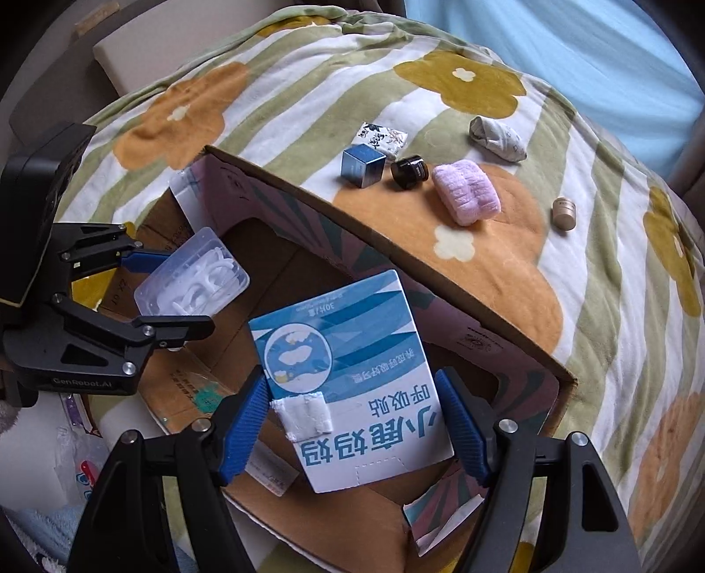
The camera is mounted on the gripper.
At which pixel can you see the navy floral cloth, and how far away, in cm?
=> I don't see the navy floral cloth anywhere in the frame.
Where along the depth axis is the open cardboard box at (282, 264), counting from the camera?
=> 26.3cm
